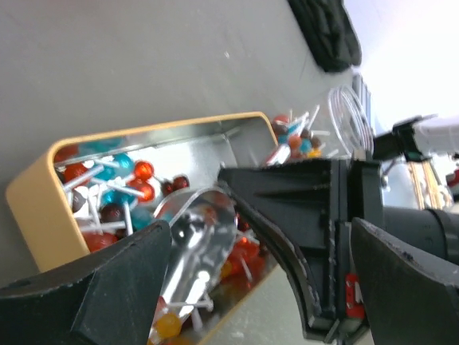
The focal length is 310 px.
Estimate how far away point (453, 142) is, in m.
0.489
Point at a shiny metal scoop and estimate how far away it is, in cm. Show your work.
Location: (200, 216)
Edge pixels: (192, 190), (202, 297)
Apparent span = sqrt((202 - 192)^2 + (297 - 190)^2) = 107 px
Physical span: about 6.8 cm
Distance = focal length * physical span / apparent span = 310 * 6.8 / 107 = 19.7 cm
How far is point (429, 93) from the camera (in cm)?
88.8
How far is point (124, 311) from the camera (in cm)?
10.1
